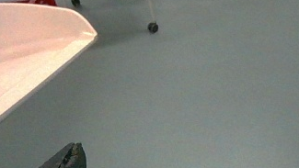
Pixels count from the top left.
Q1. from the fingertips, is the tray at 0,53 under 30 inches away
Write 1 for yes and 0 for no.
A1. 1

